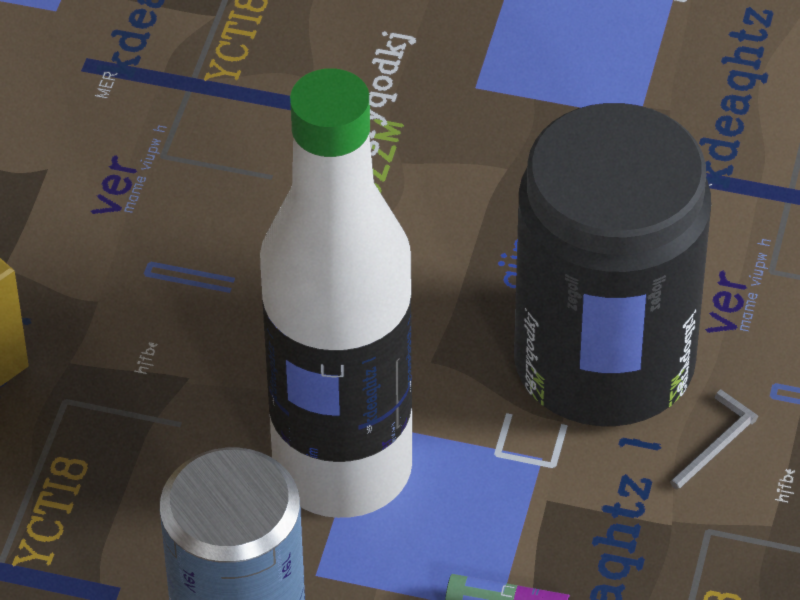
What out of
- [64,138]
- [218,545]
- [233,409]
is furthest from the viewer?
[64,138]

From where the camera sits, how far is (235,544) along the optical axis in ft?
4.209

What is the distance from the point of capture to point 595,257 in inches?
54.93

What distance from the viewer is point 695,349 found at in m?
1.479

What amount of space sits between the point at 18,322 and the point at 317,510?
15.4 cm

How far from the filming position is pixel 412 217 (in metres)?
1.559

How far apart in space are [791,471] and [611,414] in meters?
0.081

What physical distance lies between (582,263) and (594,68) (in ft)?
0.786

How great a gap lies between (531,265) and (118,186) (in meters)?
0.239

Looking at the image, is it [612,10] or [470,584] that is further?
[612,10]

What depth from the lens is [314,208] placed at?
132.2cm

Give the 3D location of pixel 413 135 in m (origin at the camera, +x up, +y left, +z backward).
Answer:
(0.076, -0.006, -1.591)

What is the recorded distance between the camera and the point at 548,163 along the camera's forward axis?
4.611 ft

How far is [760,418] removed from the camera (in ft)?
4.875

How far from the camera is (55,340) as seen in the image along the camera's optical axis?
1.516 m

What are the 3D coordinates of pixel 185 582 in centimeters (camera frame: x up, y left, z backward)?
(-10.7, 8.2, -130.5)

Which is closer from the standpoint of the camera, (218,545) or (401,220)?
(218,545)
